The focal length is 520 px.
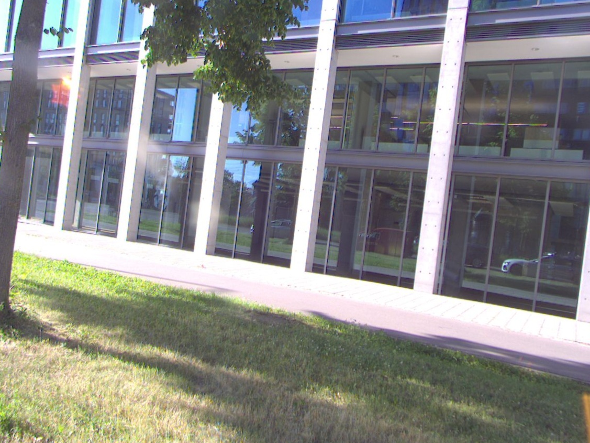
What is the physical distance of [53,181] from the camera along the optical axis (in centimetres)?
2407

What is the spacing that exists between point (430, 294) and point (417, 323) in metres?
4.40

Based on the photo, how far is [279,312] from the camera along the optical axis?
876 centimetres

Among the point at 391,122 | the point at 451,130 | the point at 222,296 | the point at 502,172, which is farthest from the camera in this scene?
the point at 391,122

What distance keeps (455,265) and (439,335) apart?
8673mm

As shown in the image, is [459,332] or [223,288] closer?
[459,332]

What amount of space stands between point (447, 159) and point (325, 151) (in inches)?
147

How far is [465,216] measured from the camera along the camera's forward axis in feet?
55.3

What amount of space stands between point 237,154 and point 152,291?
10.2m

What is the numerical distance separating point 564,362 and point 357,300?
4330 millimetres

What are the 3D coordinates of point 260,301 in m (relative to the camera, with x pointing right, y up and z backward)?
(-0.66, -1.45, -9.70)

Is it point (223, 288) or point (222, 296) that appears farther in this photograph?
point (223, 288)

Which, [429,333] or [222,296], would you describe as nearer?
[429,333]

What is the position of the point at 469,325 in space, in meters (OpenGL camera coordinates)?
(3.30, -1.89, -10.01)

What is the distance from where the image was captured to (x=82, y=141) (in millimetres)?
21141

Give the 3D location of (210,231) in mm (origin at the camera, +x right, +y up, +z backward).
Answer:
(-2861, -338, -17307)

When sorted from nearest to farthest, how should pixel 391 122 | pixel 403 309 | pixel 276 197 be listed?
1. pixel 403 309
2. pixel 391 122
3. pixel 276 197

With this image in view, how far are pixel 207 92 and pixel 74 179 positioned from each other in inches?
616

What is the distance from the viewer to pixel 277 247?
2980 centimetres

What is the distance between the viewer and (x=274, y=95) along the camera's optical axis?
19.6 ft

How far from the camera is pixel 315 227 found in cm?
1574

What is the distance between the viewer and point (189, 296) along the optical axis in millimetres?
9188

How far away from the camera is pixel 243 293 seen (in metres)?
10.4
